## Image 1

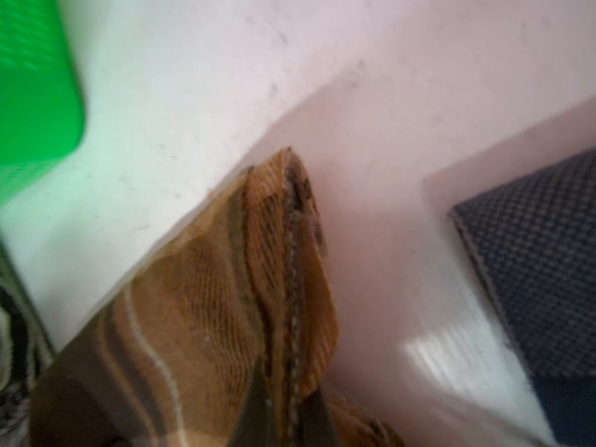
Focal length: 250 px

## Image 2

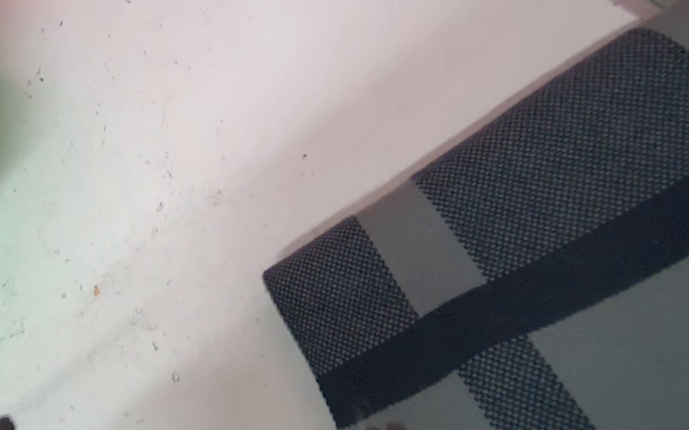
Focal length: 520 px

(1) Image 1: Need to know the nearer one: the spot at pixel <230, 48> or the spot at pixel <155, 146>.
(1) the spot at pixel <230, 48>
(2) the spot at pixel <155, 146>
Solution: (1) the spot at pixel <230, 48>
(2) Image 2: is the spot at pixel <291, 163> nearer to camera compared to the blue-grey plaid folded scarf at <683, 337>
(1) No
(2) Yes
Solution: (1) No
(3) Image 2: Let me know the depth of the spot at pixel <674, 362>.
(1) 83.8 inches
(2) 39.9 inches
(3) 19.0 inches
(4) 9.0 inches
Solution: (4) 9.0 inches
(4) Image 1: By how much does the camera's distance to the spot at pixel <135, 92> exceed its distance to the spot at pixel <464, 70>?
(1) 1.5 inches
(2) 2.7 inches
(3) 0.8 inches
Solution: (2) 2.7 inches
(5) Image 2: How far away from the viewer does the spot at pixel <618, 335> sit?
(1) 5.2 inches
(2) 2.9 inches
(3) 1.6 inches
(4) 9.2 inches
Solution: (4) 9.2 inches
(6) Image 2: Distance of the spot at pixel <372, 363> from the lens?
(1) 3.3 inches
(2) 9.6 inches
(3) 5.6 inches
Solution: (2) 9.6 inches
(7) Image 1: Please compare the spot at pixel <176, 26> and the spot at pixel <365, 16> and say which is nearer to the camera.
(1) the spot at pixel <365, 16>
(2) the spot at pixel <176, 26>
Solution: (1) the spot at pixel <365, 16>
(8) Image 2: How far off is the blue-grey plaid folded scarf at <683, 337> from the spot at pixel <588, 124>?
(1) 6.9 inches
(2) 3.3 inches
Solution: (2) 3.3 inches
